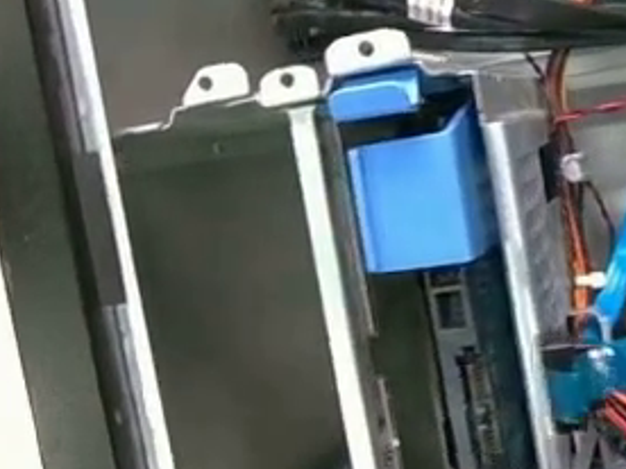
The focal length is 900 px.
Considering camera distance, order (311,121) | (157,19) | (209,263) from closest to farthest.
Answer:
(311,121), (157,19), (209,263)

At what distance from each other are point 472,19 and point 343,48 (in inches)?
3.03

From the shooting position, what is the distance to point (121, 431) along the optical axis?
19.7 centimetres

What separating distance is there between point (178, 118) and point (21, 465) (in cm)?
28.8

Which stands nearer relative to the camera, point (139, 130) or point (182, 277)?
point (139, 130)

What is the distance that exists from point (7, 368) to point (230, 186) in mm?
198

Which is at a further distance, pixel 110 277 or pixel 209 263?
pixel 209 263

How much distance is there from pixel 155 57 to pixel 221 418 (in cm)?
9.8

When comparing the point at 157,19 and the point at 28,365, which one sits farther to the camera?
the point at 157,19

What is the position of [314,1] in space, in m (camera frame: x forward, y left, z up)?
(0.319, -0.001, 0.083)

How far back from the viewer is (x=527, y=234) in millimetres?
203

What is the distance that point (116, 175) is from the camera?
0.636 ft

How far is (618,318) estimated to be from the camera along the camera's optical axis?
24.7 cm

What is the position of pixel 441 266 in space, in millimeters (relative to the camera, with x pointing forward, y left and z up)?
(183, -26, -6)

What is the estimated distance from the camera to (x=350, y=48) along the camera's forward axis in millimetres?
178

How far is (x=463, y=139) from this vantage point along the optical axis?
0.589ft

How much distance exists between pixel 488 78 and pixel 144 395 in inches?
3.90

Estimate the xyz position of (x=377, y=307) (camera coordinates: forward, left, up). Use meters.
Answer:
(0.190, -0.014, -0.015)

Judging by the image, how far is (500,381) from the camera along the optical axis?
187 mm

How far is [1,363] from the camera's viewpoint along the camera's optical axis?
433mm

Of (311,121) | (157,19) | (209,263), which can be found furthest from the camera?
(209,263)

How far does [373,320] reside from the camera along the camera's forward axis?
0.191 m

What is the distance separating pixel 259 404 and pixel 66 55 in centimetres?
12.7
